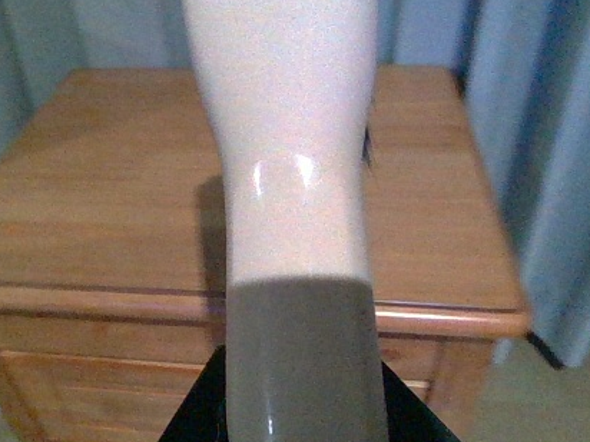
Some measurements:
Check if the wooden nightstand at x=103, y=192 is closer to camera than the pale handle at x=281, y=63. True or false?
false
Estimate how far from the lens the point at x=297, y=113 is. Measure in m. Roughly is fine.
about 0.09 m
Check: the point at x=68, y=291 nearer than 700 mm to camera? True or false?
true
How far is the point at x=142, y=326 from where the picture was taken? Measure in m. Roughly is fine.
about 0.43 m
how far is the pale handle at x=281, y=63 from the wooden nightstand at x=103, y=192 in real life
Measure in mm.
about 464 mm
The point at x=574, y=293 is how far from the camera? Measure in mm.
about 839 mm
